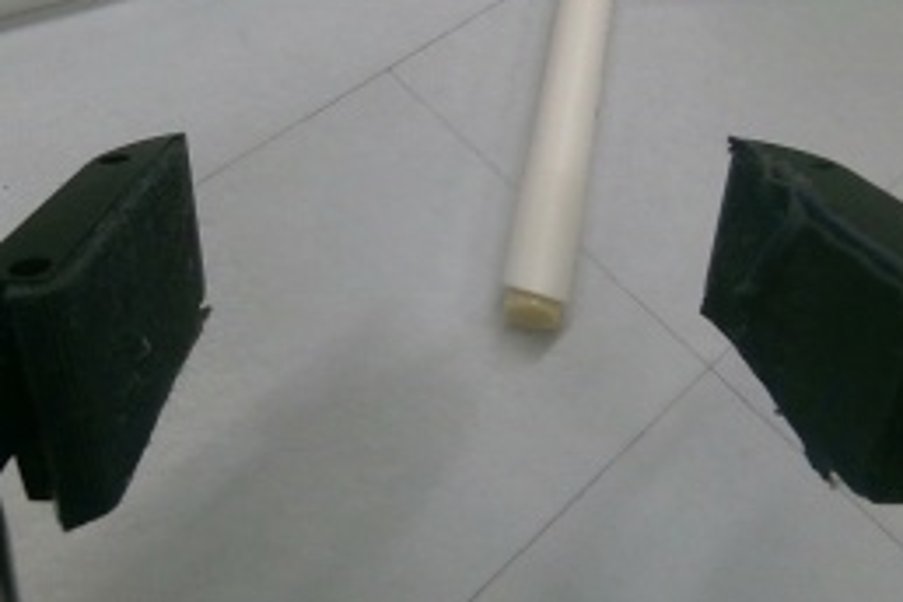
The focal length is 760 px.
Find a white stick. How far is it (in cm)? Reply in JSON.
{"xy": [551, 183], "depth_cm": 15.1}
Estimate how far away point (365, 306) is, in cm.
14.3
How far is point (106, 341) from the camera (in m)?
0.08
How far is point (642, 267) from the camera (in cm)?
14.8
